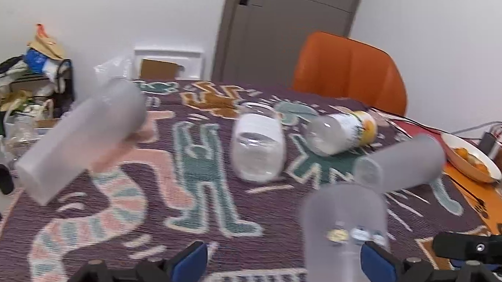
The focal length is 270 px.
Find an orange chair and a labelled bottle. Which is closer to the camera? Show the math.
Orange chair: at (351, 71), depth: about 93.6 cm
Labelled bottle: at (343, 130), depth: about 40.2 cm
Compare the depths: 40.2 < 93.6
Closer to the camera: labelled bottle
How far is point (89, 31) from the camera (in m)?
1.201
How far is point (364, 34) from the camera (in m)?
1.561
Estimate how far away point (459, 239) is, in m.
0.159
